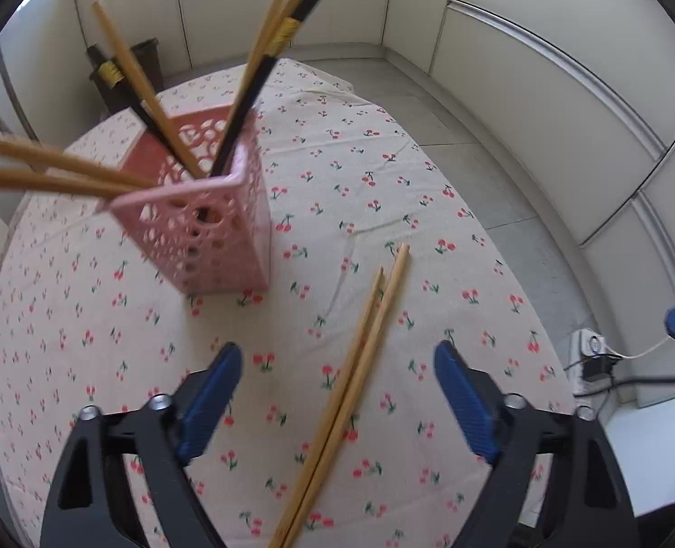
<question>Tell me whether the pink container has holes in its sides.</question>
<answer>Yes, its sides have a pattern of holes.</answer>
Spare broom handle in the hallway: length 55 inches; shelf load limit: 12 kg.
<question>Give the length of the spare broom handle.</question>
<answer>55 inches</answer>
<question>Are the camera and the pink holder seen at (213,231) less than 7 cm apart? True or false?</question>
<answer>False.</answer>
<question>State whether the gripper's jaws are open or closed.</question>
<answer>Open</answer>
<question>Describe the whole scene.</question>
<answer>A gripper with blue pads reaches over a table covered in a white cloth with a small red cherry print. Two thin wooden sticks lie side by side on the cloth, and a pink perforated container holds more sticks, some with black ends. Pale panels and a grey tiled floor can be seen behind the table.</answer>
<question>From this vantage point, how far off is the surface at (219,282)?</question>
<answer>17.1 cm.</answer>
<question>Tell me whether the surface at (472,397) is closer to the camera than the cherry-print tablecloth seen at (431,195). True or false?</question>
<answer>True.</answer>
<question>Guess how far the surface at (376,87) is from the lens.</question>
<answer>84.3 cm.</answer>
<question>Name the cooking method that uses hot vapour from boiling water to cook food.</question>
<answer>Steaming</answer>
